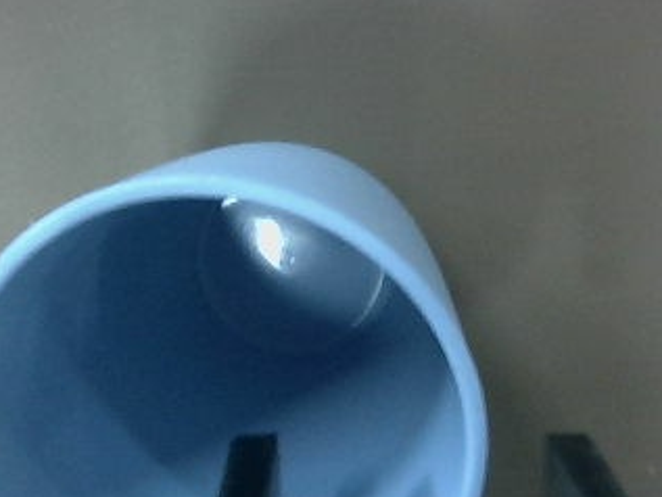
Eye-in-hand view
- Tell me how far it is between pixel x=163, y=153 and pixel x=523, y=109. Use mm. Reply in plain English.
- Best guess: 85 mm.
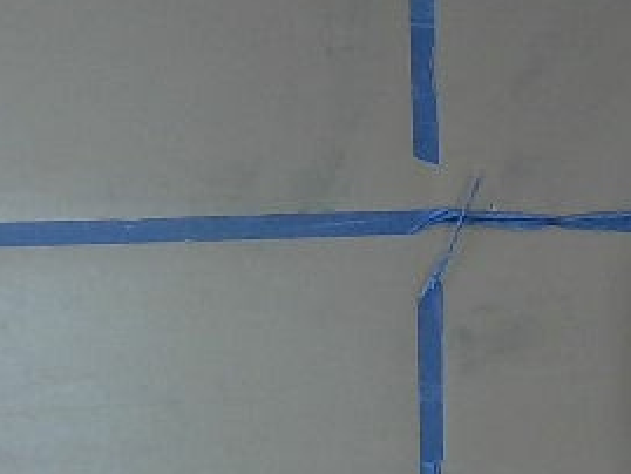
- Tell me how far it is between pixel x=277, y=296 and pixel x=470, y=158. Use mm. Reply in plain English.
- Best guess: 95 mm.
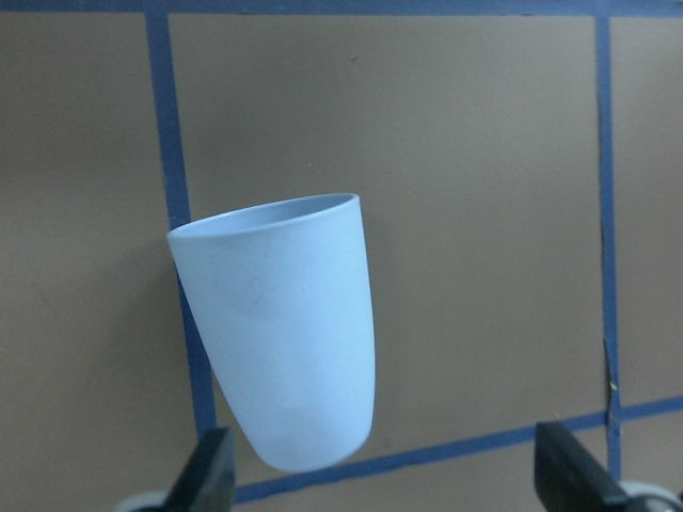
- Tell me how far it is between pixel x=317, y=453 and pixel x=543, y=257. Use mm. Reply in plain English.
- Best guess: 171 mm.
